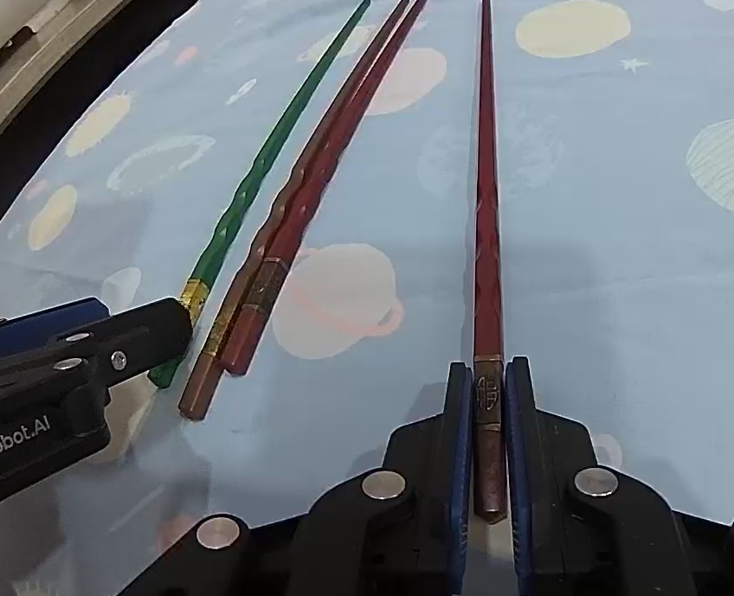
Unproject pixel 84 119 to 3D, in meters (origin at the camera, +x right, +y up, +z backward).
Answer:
(-0.227, 0.127, -0.359)

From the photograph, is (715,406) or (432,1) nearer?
(715,406)

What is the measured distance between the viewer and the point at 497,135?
178 mm

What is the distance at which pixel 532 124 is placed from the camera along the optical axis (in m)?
0.175

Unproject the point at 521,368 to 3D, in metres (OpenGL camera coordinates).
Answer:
(0.032, -0.015, -0.110)

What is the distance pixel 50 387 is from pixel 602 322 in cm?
13.3

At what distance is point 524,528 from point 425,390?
67mm

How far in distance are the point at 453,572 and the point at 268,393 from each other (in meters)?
0.097

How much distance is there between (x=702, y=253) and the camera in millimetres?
123

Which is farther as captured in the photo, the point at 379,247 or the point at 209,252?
the point at 209,252

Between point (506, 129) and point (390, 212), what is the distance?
2.02 inches

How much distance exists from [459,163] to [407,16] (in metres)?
0.121

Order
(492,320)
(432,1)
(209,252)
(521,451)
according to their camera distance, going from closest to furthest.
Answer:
(521,451) < (492,320) < (209,252) < (432,1)

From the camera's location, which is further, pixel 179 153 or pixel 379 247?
pixel 179 153

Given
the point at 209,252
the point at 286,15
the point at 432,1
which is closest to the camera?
the point at 209,252

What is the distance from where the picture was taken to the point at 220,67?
0.997ft

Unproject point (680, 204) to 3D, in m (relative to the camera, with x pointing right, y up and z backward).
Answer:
(0.090, 0.026, -0.134)

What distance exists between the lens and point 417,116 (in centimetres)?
20.1

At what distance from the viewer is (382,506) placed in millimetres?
73

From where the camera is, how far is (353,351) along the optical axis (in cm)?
15.1

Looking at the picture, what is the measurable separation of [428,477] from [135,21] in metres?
0.516

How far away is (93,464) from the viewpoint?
6.51 inches

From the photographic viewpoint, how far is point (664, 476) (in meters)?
0.100
